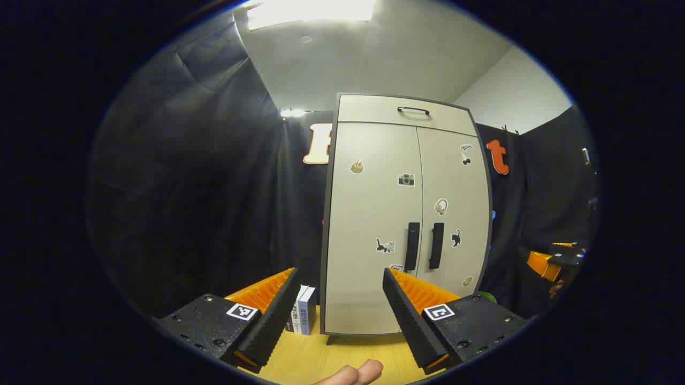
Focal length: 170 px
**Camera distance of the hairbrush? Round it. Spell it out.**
Not in frame

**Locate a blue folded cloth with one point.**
No blue folded cloth in this image

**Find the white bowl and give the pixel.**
Not in view

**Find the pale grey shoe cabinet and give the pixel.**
(374, 213)

